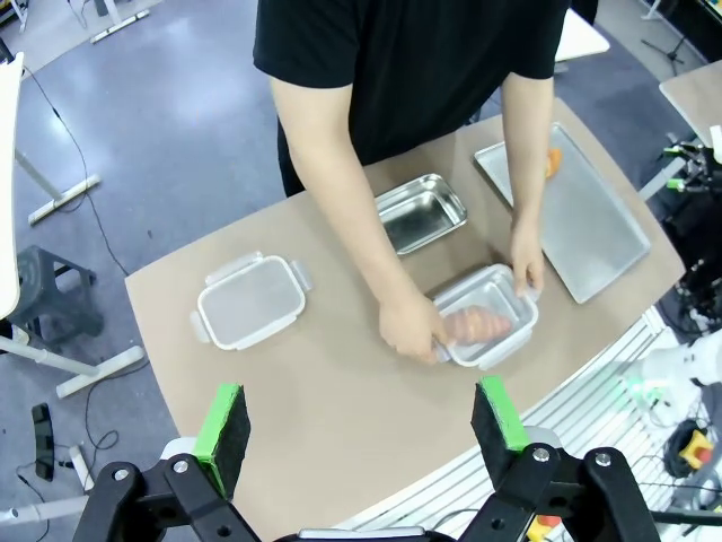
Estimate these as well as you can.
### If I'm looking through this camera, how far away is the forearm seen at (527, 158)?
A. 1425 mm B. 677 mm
B.

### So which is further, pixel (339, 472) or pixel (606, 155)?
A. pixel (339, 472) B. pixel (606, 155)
B.

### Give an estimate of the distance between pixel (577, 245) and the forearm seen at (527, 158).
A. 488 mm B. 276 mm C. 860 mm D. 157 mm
B.

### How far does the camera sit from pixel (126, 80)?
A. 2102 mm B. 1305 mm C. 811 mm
A.

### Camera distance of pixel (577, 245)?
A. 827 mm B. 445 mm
A.

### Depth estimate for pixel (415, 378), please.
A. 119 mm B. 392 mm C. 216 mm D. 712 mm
D.

